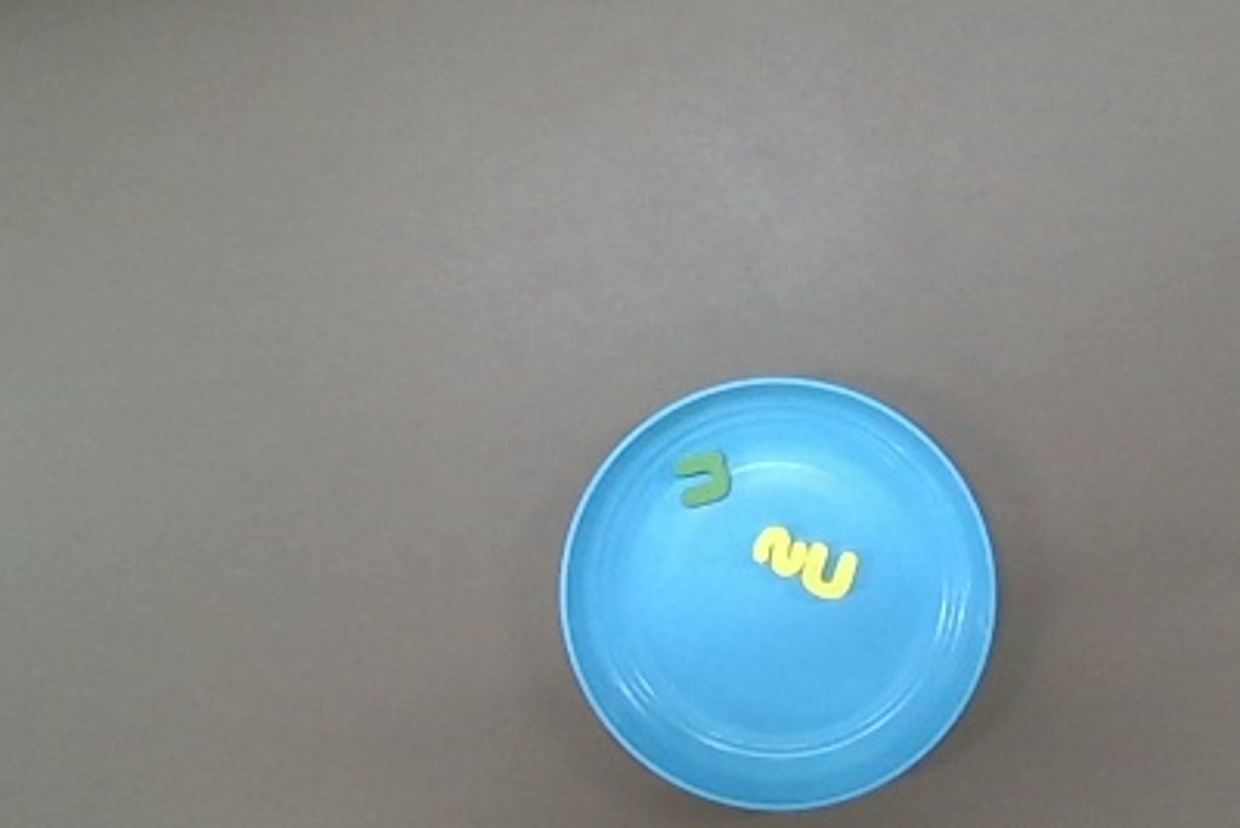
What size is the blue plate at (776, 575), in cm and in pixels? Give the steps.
Physical size ≈ 19.5 cm
Edges: (562, 593), (993, 593)
Size in the image = 993 − 562 = 431 px
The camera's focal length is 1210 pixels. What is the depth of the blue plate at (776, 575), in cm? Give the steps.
Depth = focal length × physical size / size in the image = 1210 × 19.5 / 431 = 54.7 cm
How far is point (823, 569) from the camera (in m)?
0.556
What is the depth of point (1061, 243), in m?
0.556
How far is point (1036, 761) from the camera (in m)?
0.564
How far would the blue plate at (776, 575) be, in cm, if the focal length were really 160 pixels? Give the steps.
Depth = focal length × physical size / size in the image = 160 × 19.5 / 431 = 7.2 cm
